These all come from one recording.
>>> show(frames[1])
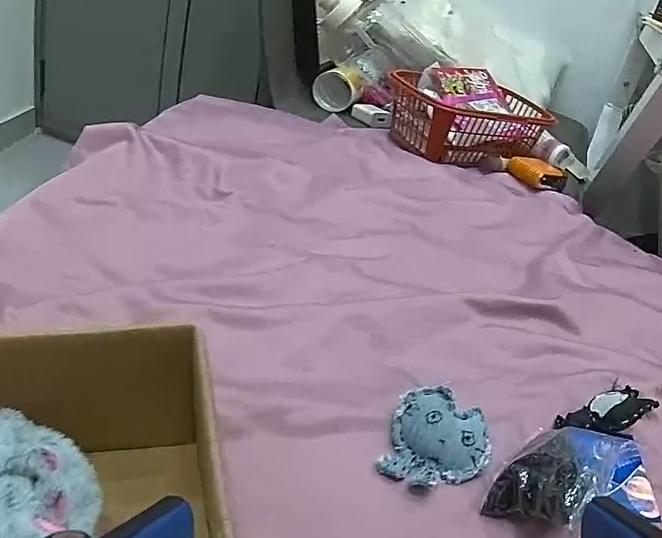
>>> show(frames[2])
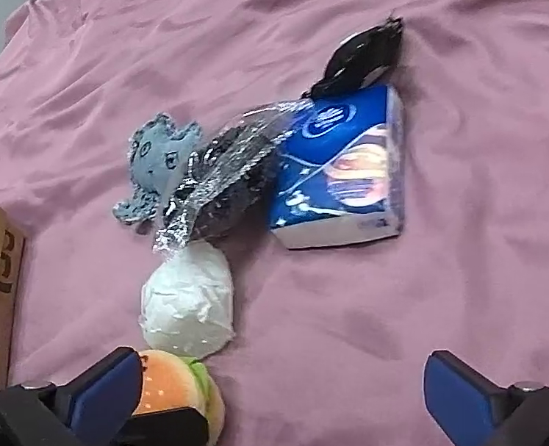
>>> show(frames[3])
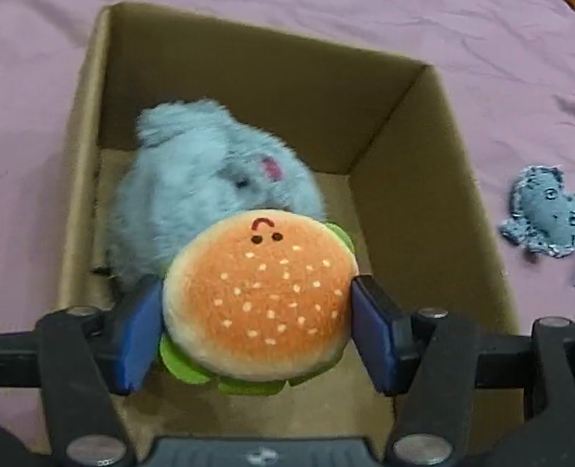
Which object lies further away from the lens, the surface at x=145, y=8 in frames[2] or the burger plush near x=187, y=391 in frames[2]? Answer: The surface at x=145, y=8 in frames[2] is the farther one.
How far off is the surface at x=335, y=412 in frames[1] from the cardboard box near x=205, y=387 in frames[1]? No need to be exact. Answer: Roughly 133 mm.
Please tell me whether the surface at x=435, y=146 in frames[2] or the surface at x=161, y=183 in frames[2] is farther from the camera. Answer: the surface at x=161, y=183 in frames[2]
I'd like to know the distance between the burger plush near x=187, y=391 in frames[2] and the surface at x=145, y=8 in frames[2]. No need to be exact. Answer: Around 378 mm.
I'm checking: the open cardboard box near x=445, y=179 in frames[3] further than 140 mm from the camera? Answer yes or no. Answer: Yes
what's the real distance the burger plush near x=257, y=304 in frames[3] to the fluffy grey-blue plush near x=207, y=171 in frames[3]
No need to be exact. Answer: About 84 mm, straight-line.
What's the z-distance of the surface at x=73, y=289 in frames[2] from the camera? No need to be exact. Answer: It's about 310 mm away.
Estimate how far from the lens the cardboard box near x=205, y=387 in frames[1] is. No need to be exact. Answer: I'd estimate 251 mm.
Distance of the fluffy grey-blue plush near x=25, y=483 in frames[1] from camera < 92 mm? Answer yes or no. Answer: No
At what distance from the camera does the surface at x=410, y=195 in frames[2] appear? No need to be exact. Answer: The surface at x=410, y=195 in frames[2] sits about 226 mm away.
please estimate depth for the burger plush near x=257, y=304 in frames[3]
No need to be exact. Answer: Its depth is about 140 mm.
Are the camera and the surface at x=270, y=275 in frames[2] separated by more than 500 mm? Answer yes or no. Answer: No
